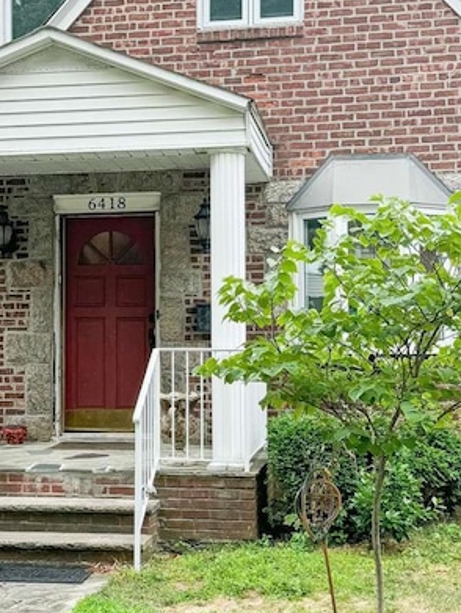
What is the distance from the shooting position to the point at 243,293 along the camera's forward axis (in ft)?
15.1

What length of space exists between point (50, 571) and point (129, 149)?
342cm

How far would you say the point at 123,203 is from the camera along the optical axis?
9.79 m

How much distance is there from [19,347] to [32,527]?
285 centimetres

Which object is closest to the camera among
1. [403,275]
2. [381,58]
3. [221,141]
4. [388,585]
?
[403,275]

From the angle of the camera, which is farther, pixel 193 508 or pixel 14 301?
pixel 14 301

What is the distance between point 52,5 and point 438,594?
7.97 meters

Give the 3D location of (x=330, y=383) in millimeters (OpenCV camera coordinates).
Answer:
(472, 368, 4658)

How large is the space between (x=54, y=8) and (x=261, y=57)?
2.90 meters

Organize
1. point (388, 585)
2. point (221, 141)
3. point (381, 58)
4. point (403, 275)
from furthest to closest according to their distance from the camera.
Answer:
point (381, 58) > point (221, 141) > point (388, 585) > point (403, 275)

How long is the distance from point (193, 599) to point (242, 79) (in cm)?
553

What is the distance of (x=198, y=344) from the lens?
31.2ft

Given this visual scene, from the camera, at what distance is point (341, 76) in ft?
31.6

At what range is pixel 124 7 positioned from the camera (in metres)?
9.89

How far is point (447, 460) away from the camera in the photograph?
28.2 feet

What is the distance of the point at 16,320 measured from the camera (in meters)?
9.98

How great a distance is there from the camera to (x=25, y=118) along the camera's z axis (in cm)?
796

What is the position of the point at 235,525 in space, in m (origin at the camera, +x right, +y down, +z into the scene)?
(0.04, 1.73, 7.61)

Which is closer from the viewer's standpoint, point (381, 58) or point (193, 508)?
point (193, 508)

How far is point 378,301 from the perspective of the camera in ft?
14.5

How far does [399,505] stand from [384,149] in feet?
11.7

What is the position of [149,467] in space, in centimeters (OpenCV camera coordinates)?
(-65, 129, 762)
